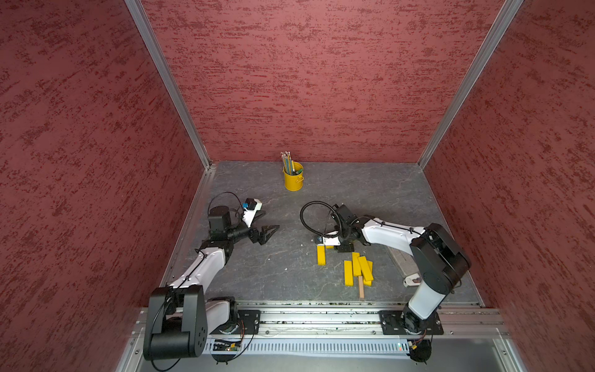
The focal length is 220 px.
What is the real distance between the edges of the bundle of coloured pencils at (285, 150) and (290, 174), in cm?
11.4
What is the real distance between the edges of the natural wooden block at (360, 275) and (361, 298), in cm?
7.5
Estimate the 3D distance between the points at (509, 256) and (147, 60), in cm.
141.5
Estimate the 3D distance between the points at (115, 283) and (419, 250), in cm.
84.8
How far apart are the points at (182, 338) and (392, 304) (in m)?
0.707
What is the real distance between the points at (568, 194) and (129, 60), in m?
1.315
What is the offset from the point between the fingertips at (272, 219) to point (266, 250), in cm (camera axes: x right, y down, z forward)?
-3.7, 14.1, 8.6
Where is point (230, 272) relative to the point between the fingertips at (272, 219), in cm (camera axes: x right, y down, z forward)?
-16.6, 20.9, 3.4
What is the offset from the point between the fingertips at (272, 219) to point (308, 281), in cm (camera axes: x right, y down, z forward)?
13.4, 23.5, 1.0
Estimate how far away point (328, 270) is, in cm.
87.0
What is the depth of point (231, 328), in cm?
69.7
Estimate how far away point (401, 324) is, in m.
0.750
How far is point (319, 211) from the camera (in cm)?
104.4
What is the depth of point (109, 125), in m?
0.647
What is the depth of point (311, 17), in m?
0.744
